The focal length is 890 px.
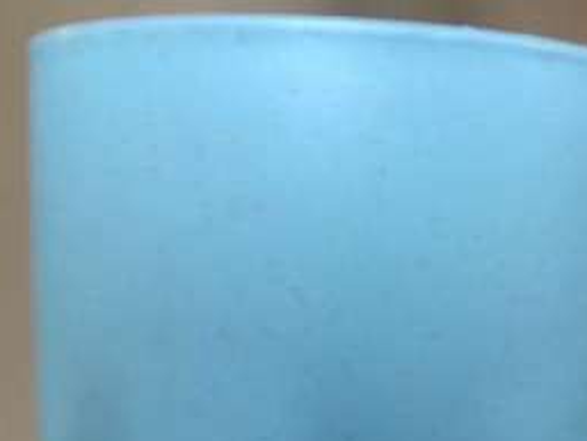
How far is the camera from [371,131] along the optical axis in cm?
7.7

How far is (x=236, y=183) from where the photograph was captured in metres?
0.08

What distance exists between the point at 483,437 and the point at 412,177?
2.7 cm

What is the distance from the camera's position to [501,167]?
80 mm

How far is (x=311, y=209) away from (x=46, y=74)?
32mm

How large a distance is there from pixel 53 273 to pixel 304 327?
0.03 m

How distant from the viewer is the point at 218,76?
78mm

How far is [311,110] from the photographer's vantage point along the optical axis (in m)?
0.08

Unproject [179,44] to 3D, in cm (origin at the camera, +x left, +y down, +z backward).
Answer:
(1.0, -1.5, -7.9)

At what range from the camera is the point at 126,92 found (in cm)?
8.2

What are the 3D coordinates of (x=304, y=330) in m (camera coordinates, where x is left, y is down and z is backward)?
(-0.001, 0.010, -0.080)

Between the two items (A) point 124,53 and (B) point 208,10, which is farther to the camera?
(B) point 208,10

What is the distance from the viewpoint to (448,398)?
8.2 cm

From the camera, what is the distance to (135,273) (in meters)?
0.08

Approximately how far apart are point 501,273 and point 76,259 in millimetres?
41

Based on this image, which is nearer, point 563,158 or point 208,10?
point 563,158

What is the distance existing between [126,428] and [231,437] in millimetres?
11

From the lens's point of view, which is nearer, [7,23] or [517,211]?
[517,211]

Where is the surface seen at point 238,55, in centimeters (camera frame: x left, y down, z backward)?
(0.4, -1.4, -7.7)

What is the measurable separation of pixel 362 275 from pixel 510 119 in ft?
0.06

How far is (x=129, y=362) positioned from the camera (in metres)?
0.09
